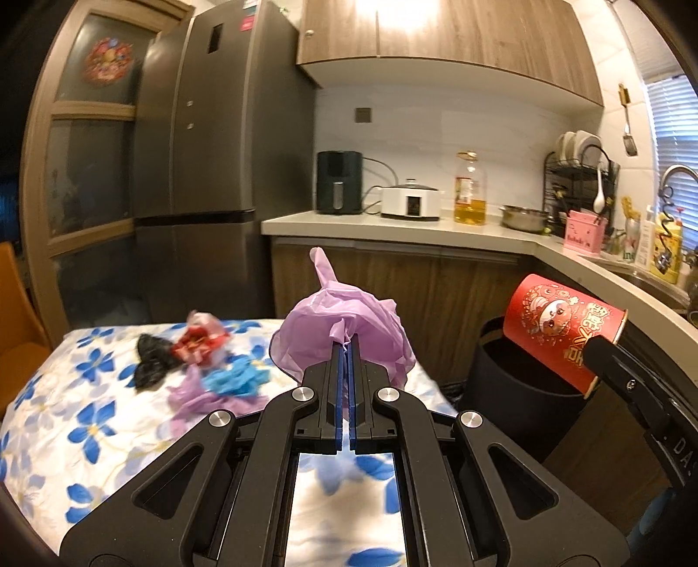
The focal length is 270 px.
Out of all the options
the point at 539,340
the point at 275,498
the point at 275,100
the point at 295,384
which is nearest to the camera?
the point at 275,498

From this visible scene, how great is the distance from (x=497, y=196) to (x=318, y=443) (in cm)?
149.4

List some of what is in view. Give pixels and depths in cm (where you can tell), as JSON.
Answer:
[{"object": "crumpled purple plastic bag", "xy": [345, 336], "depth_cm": 11.0}, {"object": "kitchen counter", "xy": [393, 227], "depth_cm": 84.7}, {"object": "air fryer", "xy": [339, 182], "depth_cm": 111.6}, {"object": "pot", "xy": [524, 217], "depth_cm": 100.9}, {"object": "flowered table", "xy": [87, 419]}, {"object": "orange chair", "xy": [18, 323]}]

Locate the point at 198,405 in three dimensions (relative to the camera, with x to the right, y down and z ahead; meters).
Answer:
(-0.178, 0.154, 0.258)

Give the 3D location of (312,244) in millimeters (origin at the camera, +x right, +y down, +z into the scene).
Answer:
(-119, -120, 934)

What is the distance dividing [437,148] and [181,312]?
1.485 m

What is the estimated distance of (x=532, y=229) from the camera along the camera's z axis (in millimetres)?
1003

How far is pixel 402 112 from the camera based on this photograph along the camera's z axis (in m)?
1.195

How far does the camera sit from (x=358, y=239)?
35.31 inches

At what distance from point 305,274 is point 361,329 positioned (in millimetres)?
878

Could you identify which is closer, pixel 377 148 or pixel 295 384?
pixel 295 384

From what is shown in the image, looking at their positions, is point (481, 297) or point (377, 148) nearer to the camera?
point (481, 297)

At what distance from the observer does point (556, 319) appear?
0.123 meters

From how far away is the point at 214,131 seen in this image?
0.739 meters

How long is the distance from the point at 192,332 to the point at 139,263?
105.7 centimetres

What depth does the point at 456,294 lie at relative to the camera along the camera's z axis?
2.871ft

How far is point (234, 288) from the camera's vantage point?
0.913 m

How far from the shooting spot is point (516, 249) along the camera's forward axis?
76.3 centimetres
